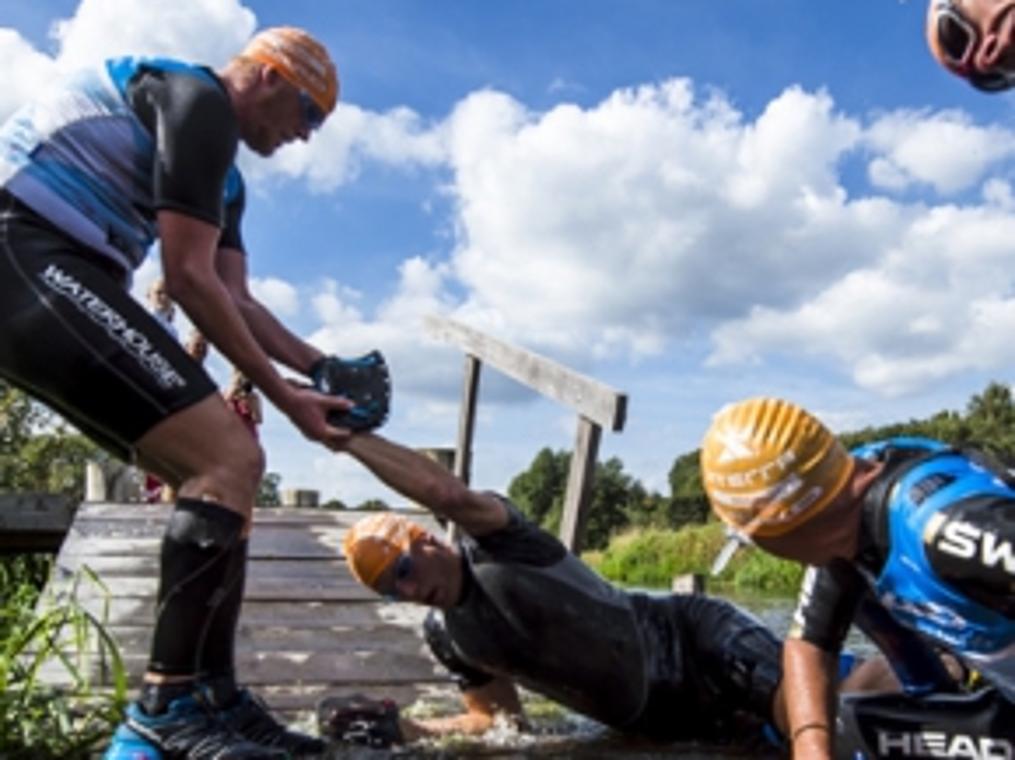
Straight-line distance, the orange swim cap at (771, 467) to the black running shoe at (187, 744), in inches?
approx. 34.7 in
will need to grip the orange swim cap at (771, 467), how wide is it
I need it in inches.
approx. 7.5 in
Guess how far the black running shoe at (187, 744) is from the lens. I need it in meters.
approx. 1.901 m
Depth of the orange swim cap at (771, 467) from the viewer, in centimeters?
approx. 190.8 cm
